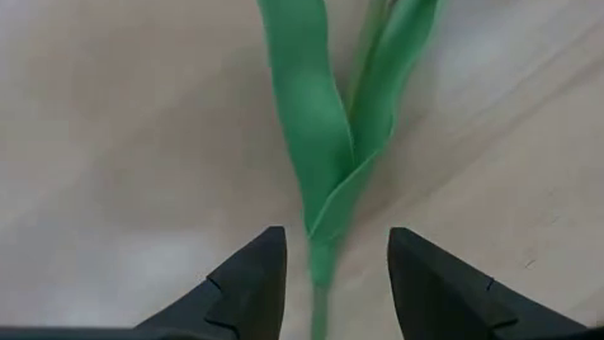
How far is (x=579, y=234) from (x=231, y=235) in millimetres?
117

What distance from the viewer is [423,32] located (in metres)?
0.118

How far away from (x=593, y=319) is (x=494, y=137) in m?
0.079

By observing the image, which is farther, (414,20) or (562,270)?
(562,270)

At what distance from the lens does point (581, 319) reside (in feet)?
0.472

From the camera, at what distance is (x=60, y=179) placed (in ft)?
0.411

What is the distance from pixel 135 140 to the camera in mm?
124

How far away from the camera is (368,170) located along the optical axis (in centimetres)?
12.7

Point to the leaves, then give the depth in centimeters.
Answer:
(333,111), 12.0 centimeters

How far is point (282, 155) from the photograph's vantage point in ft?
0.416

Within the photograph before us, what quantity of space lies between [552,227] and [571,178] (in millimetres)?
17

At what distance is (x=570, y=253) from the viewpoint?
0.138m

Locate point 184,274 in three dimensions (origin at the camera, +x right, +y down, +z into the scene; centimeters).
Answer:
(-3.8, 3.4, 13.4)

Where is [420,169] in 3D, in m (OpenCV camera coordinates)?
(0.037, 0.000, 0.130)

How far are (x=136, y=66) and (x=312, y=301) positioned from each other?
0.092 metres

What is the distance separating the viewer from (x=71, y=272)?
0.433 ft
